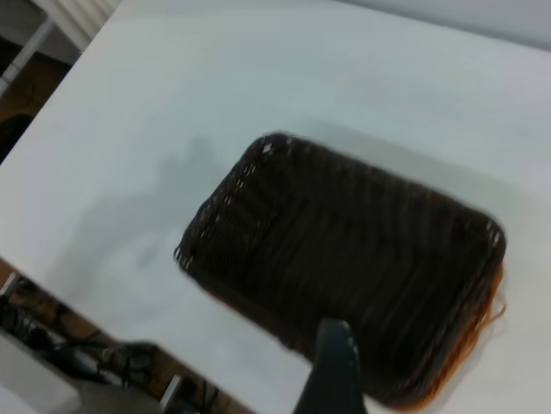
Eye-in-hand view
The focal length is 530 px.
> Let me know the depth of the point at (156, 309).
The camera is separated from the point at (156, 309) by 0.724 m.
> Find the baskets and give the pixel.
(346, 258)
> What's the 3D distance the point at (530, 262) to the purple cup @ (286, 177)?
No purple cup in view, so I can't say.
